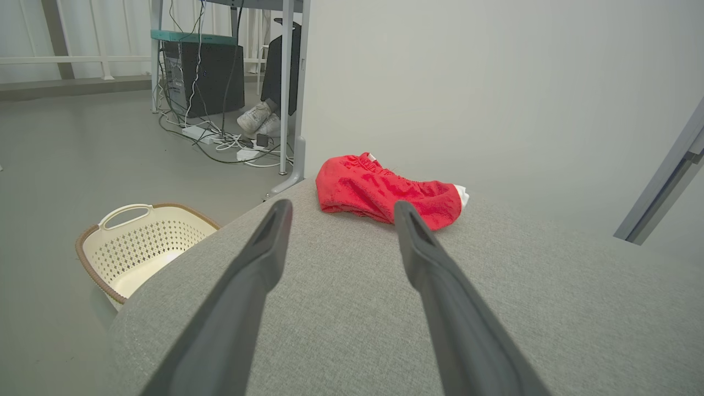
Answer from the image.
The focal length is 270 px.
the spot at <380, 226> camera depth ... 33.9 cm
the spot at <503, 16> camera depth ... 61.8 cm
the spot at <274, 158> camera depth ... 134.3 cm
